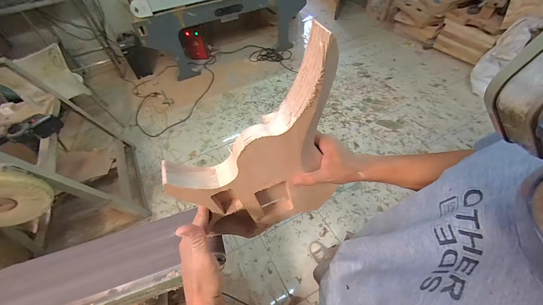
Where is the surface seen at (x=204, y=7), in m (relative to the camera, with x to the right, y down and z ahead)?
(-0.572, -1.244, 1.964)

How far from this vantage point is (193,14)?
2.00 metres

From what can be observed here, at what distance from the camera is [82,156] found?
5.002 feet

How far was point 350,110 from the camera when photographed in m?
2.00

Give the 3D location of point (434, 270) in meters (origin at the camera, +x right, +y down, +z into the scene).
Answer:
(0.156, 0.113, 0.219)

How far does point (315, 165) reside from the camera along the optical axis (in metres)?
0.40

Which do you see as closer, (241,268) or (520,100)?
(520,100)

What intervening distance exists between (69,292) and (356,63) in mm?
2644

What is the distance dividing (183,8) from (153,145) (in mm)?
1160

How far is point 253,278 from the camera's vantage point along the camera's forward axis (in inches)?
49.01

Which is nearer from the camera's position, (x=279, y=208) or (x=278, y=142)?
(x=278, y=142)

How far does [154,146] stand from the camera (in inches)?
72.43

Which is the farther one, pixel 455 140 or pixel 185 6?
pixel 185 6

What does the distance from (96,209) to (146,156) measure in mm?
465

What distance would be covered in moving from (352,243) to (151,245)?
0.37 m

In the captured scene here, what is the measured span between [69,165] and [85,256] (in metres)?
1.42

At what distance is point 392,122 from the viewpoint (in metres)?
1.88

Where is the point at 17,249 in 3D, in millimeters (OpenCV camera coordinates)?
(-1153, 442, 1039)

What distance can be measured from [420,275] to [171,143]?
6.255 feet

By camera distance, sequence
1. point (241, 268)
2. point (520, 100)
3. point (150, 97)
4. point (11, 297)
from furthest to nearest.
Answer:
1. point (150, 97)
2. point (241, 268)
3. point (11, 297)
4. point (520, 100)

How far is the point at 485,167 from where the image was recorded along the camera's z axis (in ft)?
0.72

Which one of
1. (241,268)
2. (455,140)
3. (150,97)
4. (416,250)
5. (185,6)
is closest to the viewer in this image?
(416,250)

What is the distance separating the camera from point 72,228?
1.43 meters
